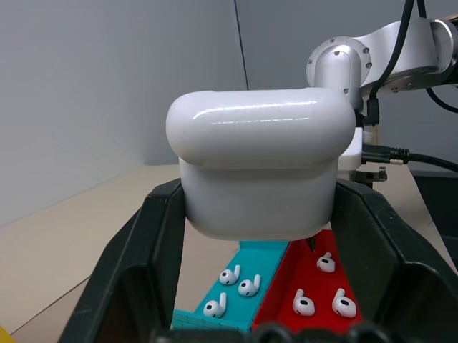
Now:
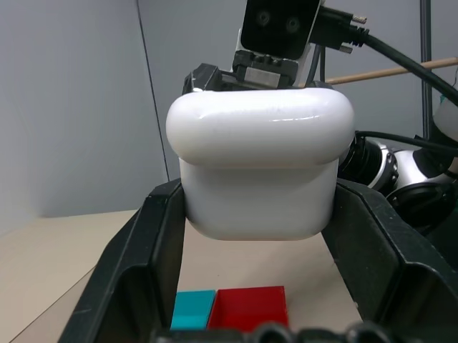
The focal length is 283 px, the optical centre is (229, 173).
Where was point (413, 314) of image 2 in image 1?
on the gripper
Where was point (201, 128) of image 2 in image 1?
moved
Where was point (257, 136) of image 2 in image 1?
moved
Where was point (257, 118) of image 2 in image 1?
moved
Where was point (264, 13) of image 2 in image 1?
out of view
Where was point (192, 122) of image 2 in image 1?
moved
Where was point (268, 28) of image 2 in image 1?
out of view
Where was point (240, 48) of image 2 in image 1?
out of view
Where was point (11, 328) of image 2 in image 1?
hidden
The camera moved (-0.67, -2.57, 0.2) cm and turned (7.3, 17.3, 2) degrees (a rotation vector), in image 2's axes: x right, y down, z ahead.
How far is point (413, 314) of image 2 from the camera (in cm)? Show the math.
In image 1: it moves with the camera, so can't triangulate
Depth ≈ 6.1 cm
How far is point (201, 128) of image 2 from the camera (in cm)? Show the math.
In image 1: it moved, so can't triangulate
Depth ≈ 7.0 cm
